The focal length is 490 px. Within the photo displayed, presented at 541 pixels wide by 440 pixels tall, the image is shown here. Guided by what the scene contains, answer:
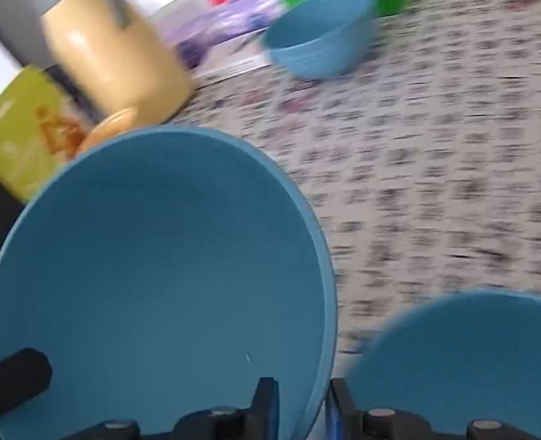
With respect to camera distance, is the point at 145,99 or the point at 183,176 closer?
the point at 183,176

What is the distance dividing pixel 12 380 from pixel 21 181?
0.57 metres

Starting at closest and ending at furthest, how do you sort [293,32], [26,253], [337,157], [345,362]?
[26,253], [345,362], [337,157], [293,32]

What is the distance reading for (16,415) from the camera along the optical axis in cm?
16.0

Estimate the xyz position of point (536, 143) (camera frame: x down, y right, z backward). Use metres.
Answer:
(-0.068, 0.217, -0.354)

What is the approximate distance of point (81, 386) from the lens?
186 mm

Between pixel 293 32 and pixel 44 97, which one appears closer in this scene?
pixel 293 32

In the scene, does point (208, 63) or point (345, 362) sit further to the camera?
point (208, 63)

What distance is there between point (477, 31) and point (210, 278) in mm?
475

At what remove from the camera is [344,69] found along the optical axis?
0.54m

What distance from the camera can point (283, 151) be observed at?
1.687ft

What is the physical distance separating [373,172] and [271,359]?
0.28 metres

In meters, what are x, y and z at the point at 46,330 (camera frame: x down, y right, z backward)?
(0.044, -0.095, -0.185)

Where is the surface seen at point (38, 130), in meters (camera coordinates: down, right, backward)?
(-0.146, -0.361, -0.689)

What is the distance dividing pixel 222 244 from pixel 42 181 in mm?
590

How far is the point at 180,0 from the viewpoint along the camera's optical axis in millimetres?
770

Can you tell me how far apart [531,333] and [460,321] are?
0.121ft

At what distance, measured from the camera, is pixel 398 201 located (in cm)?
38.6

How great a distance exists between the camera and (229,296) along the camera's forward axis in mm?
192

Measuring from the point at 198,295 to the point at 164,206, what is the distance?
1.52 inches

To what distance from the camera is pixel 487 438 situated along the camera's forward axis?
0.08m

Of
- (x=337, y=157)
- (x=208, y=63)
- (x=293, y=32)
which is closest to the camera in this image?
(x=337, y=157)

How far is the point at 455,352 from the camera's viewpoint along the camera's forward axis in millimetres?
224
